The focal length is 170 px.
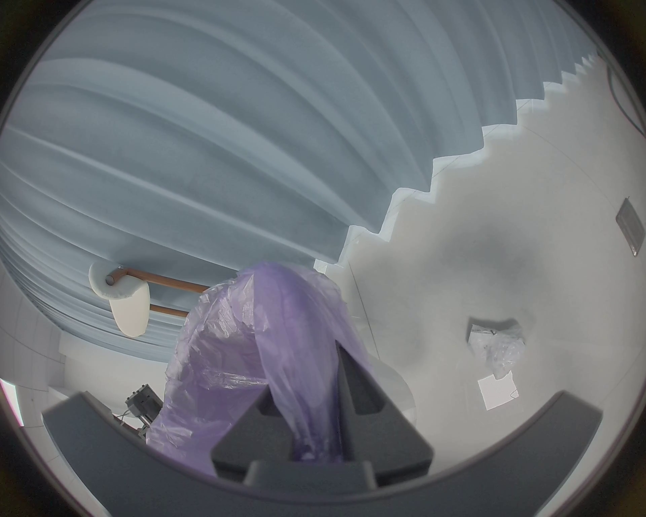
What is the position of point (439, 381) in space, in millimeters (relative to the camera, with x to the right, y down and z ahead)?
(275, 286, 307)

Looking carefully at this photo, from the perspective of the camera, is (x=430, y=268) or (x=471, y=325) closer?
(x=471, y=325)

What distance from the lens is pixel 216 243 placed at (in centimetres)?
46.7

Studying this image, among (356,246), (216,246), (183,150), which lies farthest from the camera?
(356,246)

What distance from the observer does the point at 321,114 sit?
29.3 centimetres

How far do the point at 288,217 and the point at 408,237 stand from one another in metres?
0.35

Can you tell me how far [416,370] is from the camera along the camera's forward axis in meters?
0.36

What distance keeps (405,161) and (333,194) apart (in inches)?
8.39

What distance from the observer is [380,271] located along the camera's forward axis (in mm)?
531

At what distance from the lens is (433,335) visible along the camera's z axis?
0.36 meters

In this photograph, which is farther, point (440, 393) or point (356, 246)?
point (356, 246)

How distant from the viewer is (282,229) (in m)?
0.46

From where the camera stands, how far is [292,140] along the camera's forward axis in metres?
0.29

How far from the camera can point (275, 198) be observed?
0.43 metres

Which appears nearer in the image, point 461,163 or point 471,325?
point 471,325

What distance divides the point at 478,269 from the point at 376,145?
37.7 centimetres

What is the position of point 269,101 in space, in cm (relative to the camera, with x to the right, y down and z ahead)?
(-9.5, -28.1, 23.8)

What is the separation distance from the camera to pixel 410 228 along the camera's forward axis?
0.49 m

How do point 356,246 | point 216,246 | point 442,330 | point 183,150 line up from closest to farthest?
point 183,150
point 442,330
point 216,246
point 356,246

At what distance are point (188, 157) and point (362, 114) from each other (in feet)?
1.22

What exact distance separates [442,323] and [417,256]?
18.9cm

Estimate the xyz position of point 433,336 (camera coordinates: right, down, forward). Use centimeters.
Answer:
(27.0, 18.8, 35.7)

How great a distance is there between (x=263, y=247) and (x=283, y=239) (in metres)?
0.14
